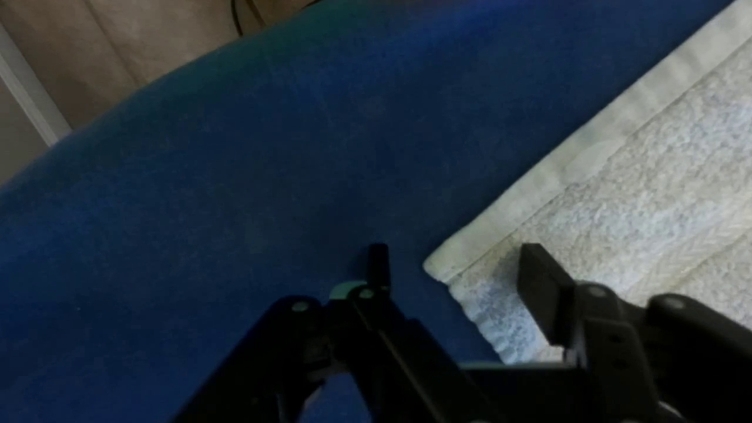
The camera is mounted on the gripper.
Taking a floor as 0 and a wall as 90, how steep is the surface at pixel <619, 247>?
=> 22°.
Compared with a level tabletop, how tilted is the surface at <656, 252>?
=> 5°.
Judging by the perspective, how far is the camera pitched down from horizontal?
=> 79°.
